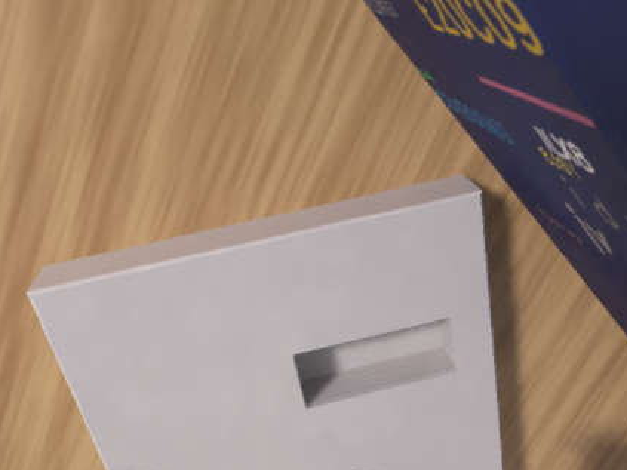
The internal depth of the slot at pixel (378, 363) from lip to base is 0.9 centimeters.
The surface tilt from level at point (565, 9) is 0 deg.
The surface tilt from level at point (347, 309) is 0 deg.
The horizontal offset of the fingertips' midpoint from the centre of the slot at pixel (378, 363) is 3.1 centimeters.
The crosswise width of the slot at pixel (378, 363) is 1.2 centimeters.
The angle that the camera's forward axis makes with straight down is 22 deg.
